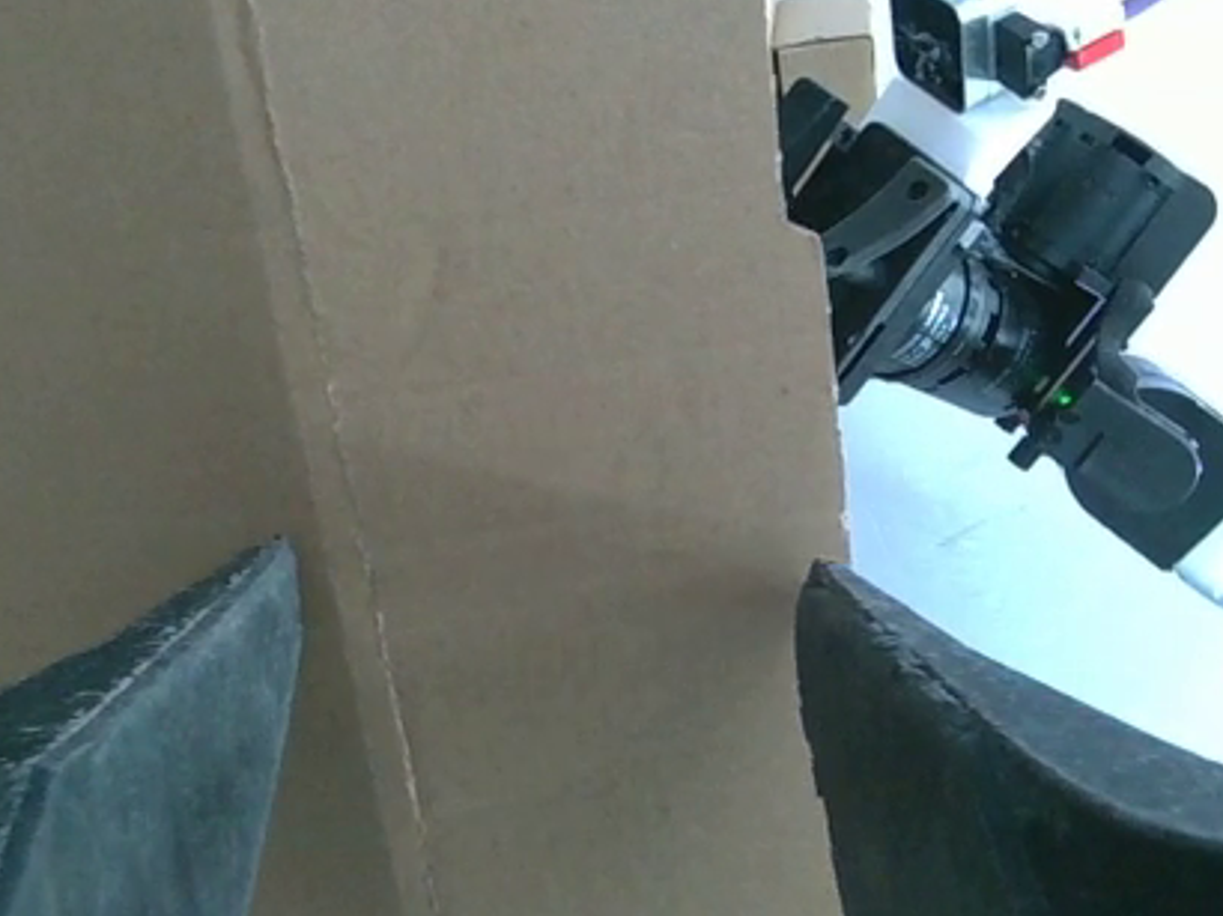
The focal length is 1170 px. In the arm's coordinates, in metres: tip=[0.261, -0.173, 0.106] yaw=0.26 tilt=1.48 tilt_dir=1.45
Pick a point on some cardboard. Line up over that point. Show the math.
Cardboard: pixel (287, 135)
Where the gripper would land: (540, 577)
Error right in the image ~ -0.038 m
Error up in the image ~ 0.045 m
Image right, in the arm's axes = (cos(yaw), sin(yaw)) = (cos(0.26), sin(0.26)) = (0.966, 0.257)
Image up, in the arm's axes = (-sin(yaw), cos(yaw)) = (-0.257, 0.966)
Move = error right * image right + error up * image up = -0.038 * (0.966, 0.257) + 0.045 * (-0.257, 0.966) = (-0.048, 0.034) m
New position = tip + move = (0.261, -0.173) + (-0.048, 0.034) = (0.213, -0.139) m
Distance to move = sqrt((-0.048)**2 + 0.034**2) = 0.059 m
Lined up before moving (within 0.02 m)? 0.059 >= 0.02, so no
